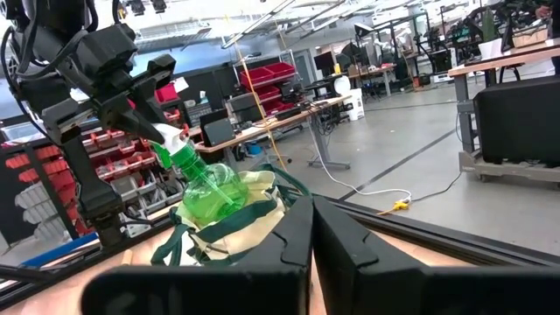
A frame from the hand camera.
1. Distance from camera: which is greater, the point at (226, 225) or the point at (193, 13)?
The point at (193, 13) is farther.
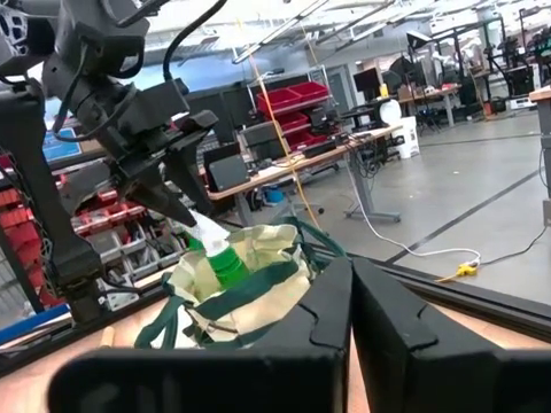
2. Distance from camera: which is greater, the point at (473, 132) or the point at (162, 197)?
The point at (473, 132) is farther.
